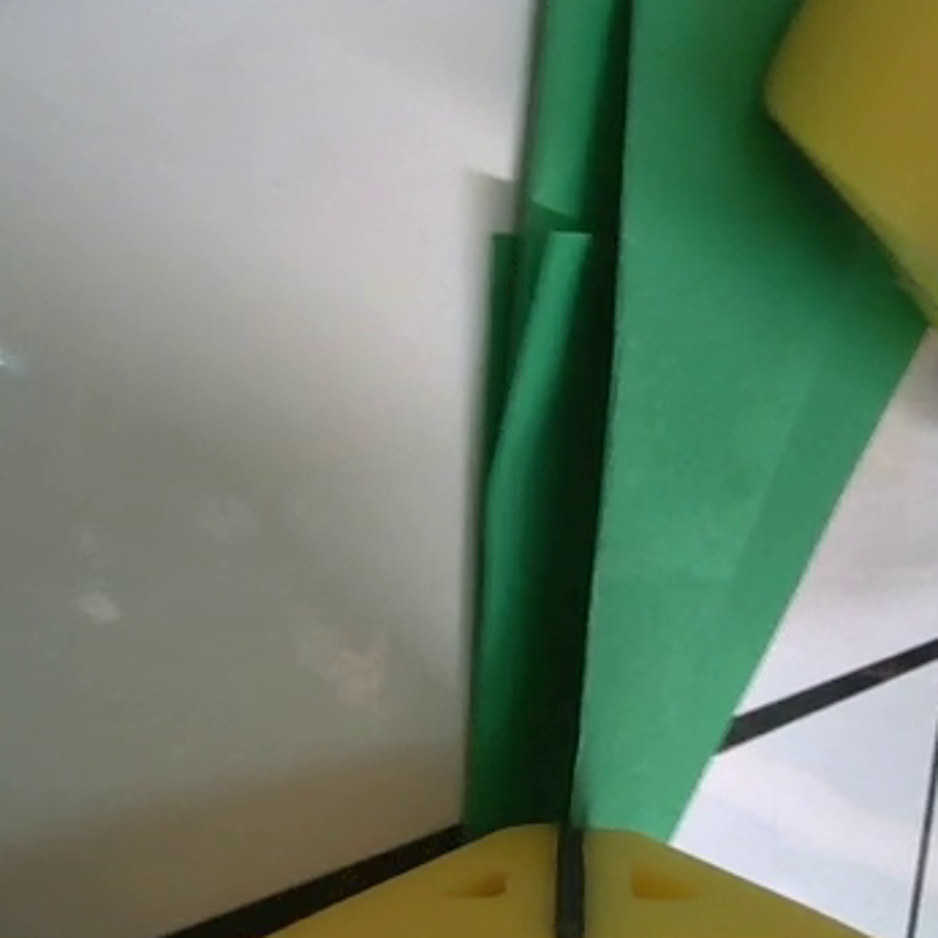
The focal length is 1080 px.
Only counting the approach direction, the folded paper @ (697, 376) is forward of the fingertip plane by 3 cm.
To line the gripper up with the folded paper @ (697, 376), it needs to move 1 cm to the right.
